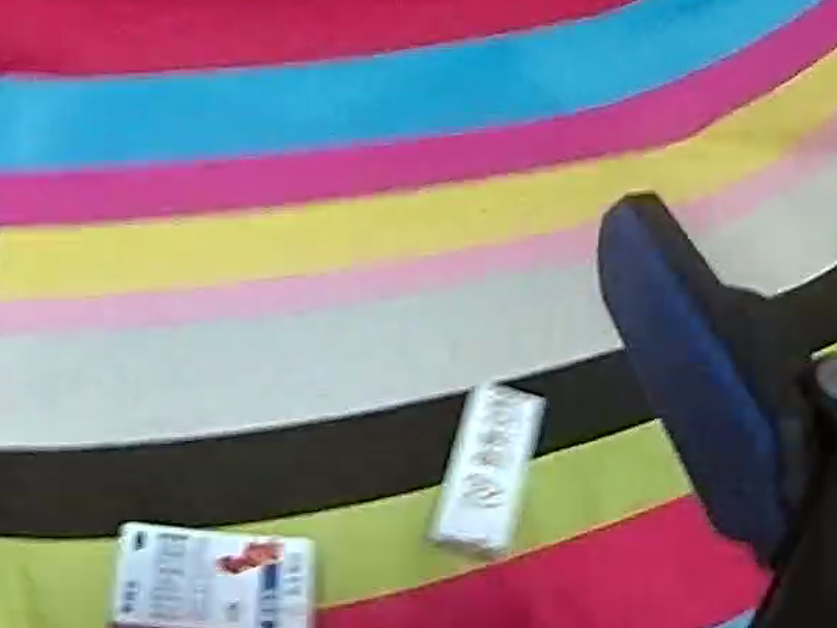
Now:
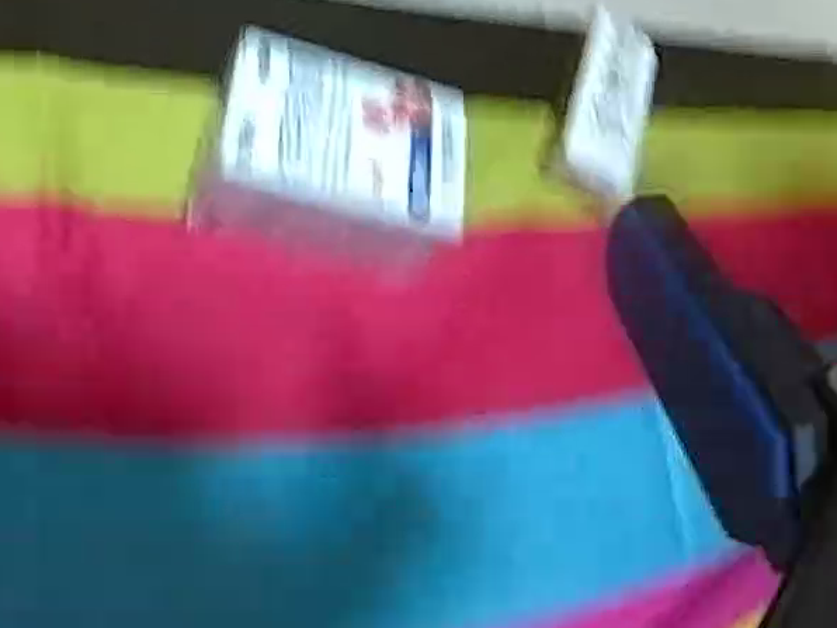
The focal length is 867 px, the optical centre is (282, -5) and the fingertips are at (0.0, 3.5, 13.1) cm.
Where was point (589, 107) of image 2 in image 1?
[461, 483]
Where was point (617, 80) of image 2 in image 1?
[494, 441]
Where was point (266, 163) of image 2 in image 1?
[145, 617]
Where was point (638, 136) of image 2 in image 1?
[520, 498]
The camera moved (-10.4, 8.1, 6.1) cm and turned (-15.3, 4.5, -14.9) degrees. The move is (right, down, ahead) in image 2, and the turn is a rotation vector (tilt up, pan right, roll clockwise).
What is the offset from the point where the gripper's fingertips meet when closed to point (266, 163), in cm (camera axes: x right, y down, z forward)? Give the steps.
Match in image 1: (145, 617)
Lens distortion: too large to triangulate
Estimated depth ≈ 20.4 cm
Right of the camera = (x - centre x) · depth / focal length = (266 - 282) · 20.4 / 867 = -0.4 cm
Down from the camera = (y - centre y) · depth / focal length = (163 - (-5)) · 20.4 / 867 = 4.0 cm
Offset = (right, down, depth) - fingertips = (-0.4, 4.0, 20.4) - (0.0, 3.5, 13.1) = (-0.4, 0.5, 7.3) cm
Would the fingertips close on that exact spot? no
